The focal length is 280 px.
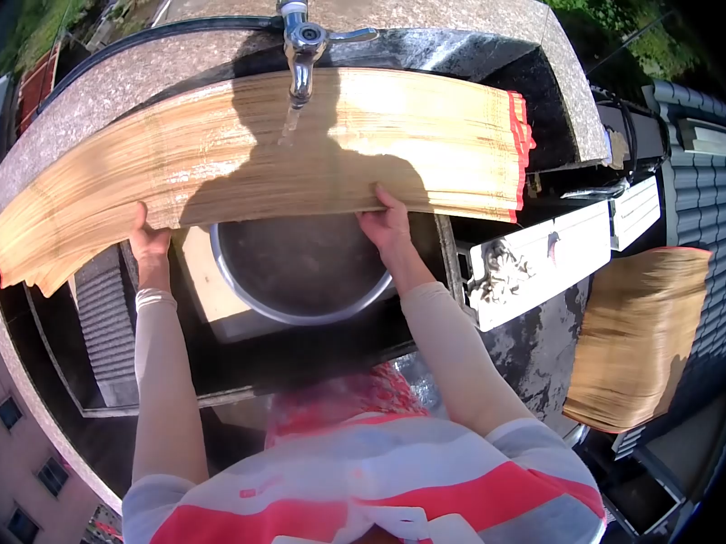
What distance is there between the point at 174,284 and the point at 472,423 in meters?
0.668

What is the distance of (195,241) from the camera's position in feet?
1.808

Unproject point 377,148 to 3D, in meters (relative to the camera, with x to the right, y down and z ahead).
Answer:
(0.027, -0.204, 0.432)

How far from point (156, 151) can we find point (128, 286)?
0.318 m

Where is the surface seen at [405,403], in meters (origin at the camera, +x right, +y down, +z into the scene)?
(0.091, 0.269, 0.525)

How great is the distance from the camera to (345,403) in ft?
1.603

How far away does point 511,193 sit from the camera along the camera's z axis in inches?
17.94

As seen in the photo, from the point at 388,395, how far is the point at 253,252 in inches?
15.59

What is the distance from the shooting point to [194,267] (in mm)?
564

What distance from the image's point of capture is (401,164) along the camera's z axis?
44.9 cm

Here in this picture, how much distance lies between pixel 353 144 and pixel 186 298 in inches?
20.09

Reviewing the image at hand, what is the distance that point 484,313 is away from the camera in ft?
2.330

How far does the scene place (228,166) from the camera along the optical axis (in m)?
0.396

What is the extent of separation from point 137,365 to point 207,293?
338 millimetres

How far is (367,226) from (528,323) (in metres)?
1.435

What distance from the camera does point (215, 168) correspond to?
390 mm

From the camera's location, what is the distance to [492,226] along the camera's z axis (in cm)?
184.5

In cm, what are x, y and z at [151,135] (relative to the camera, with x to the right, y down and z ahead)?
(-34.1, -22.9, 32.0)
